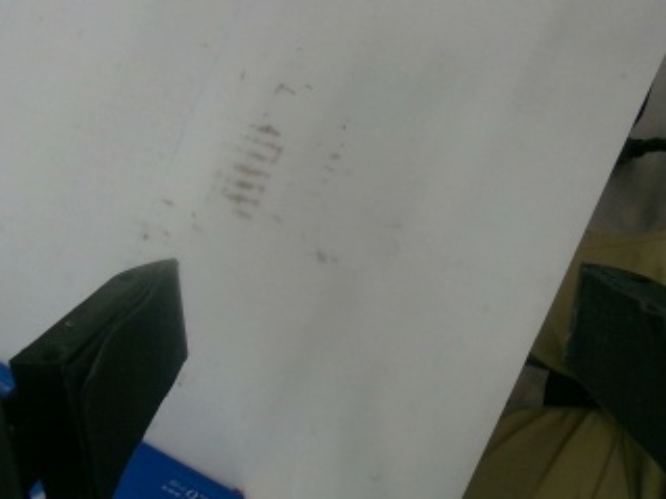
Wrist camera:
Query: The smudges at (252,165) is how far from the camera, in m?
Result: 0.342 metres
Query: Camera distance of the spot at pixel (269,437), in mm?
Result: 334 millimetres
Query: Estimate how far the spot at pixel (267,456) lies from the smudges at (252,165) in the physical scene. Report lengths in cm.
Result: 21.8 centimetres
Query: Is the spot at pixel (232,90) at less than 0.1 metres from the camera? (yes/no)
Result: no
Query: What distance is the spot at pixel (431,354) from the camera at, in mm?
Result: 326 millimetres
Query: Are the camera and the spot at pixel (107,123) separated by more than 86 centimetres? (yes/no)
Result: no
